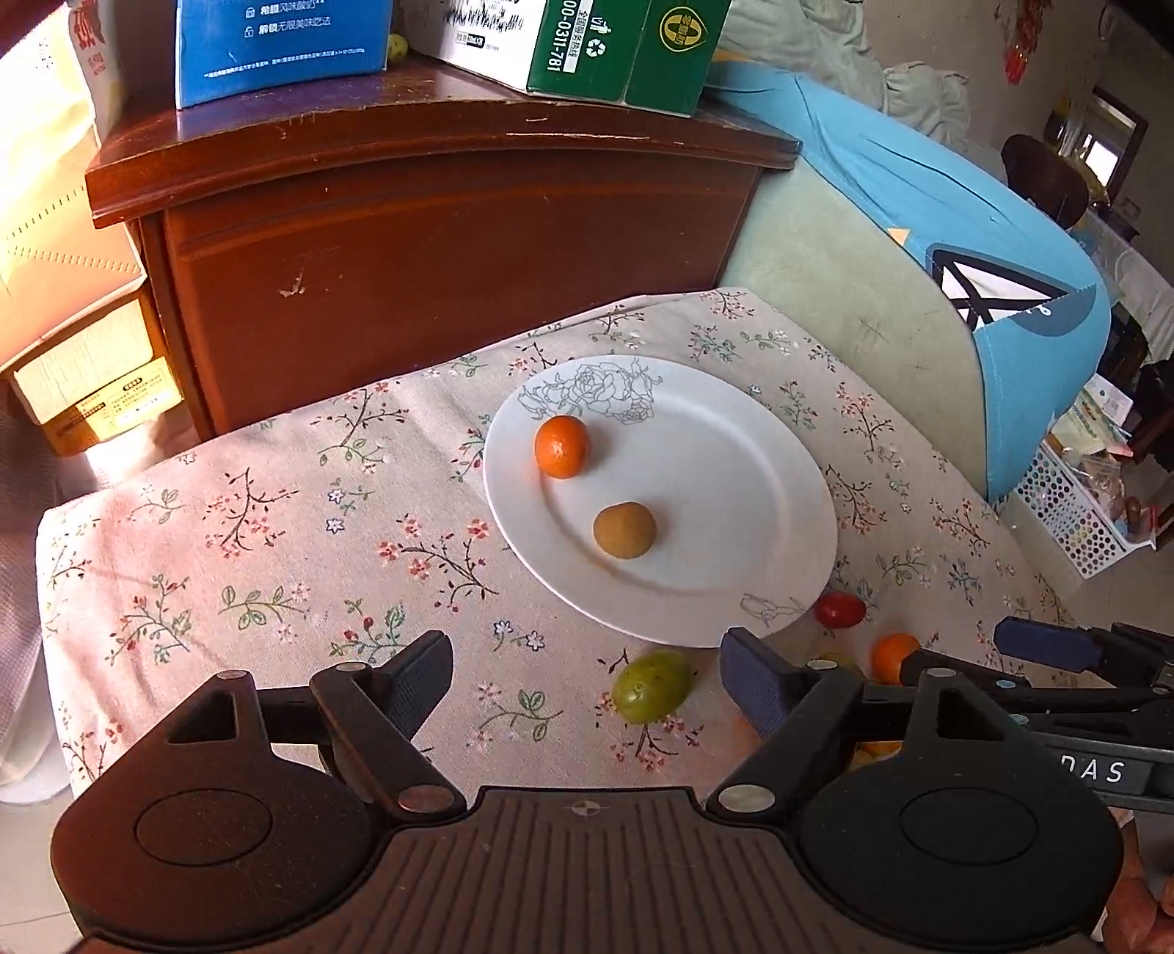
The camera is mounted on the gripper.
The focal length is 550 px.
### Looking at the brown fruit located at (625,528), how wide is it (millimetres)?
approx. 29 millimetres

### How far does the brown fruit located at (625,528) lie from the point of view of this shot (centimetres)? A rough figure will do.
approx. 26 centimetres

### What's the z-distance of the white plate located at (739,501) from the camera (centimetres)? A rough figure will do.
approx. 31 centimetres

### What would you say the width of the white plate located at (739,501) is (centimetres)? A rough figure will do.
approx. 20 centimetres

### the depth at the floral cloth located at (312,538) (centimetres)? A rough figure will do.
approx. 24 centimetres

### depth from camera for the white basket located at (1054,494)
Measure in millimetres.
approx. 914 millimetres

